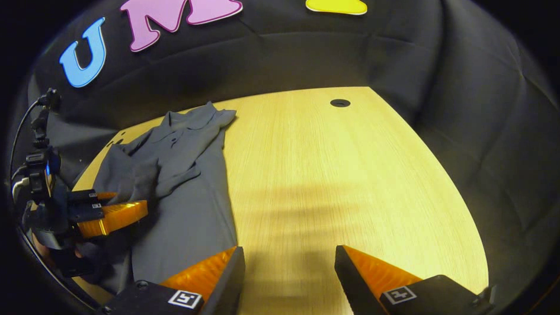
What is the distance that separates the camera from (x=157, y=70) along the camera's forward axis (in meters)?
0.464

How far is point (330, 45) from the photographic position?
44.5cm

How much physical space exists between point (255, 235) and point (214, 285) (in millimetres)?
148

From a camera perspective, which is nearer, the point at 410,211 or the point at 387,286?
the point at 387,286

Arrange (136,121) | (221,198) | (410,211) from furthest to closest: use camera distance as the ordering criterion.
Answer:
(136,121) → (221,198) → (410,211)

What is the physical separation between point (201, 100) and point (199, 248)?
1.850ft

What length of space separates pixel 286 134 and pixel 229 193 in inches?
7.24

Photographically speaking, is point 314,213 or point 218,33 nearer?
point 314,213

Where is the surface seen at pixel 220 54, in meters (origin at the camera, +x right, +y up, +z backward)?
(-0.172, 0.343, -0.460)

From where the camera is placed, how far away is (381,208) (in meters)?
0.221

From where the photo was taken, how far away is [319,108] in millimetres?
465

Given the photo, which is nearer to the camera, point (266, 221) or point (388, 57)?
point (266, 221)

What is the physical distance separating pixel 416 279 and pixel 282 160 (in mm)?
285

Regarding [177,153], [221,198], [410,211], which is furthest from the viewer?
[177,153]

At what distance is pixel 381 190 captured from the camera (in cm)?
24.2

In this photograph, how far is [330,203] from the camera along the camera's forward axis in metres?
0.244

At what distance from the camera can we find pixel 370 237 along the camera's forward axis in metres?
0.191

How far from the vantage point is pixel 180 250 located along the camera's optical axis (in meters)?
0.208

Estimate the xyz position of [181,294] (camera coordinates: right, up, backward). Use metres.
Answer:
(-0.048, -0.073, -0.058)

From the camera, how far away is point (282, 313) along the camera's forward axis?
13.4cm

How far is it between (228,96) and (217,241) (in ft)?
1.759

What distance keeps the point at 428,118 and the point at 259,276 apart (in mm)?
662

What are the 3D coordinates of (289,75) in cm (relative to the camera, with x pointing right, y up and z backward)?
(2.8, 28.9, -54.0)
